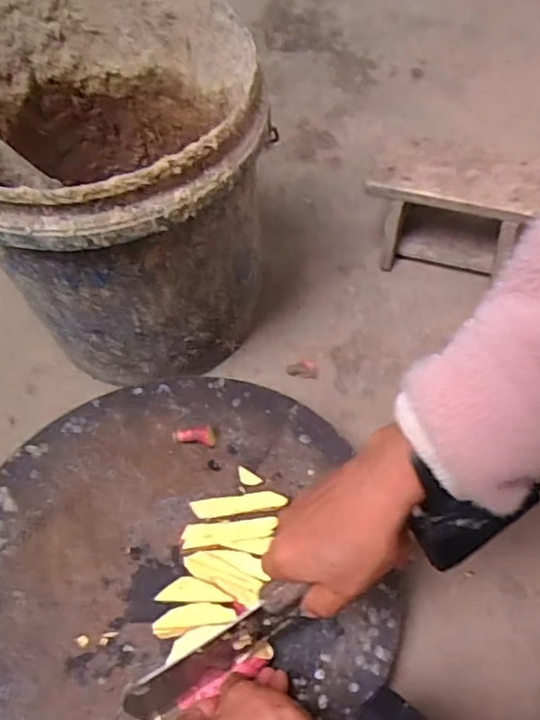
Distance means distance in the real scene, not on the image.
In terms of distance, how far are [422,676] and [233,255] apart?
0.381 metres

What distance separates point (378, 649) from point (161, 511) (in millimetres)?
209

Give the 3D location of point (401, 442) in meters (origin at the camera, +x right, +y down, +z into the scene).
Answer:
(0.070, 0.044, 0.324)

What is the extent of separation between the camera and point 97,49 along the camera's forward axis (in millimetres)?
585

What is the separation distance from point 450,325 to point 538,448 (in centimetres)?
35.8

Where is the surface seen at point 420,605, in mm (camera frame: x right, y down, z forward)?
(128, 208, 503)

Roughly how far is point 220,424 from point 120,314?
130 mm

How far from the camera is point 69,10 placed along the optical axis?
56.2cm

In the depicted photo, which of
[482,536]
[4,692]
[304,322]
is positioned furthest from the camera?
[304,322]

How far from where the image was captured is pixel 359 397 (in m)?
0.609

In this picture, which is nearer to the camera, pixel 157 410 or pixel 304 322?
pixel 157 410

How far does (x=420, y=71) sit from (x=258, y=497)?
2.311 ft

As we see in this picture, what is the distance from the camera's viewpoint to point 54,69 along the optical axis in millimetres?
583

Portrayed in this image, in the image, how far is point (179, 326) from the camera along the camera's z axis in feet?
1.825

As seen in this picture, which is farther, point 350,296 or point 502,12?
point 502,12

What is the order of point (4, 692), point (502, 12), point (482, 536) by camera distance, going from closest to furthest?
point (482, 536) → point (4, 692) → point (502, 12)

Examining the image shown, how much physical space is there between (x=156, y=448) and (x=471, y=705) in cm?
33.4

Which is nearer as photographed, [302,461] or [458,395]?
[458,395]

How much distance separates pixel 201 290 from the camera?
53.8cm

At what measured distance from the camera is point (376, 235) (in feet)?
2.411

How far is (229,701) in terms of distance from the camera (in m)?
0.365

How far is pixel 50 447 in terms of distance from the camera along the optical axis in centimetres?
55.3

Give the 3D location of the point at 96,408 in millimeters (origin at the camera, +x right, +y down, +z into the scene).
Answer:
(-160, 46, 578)
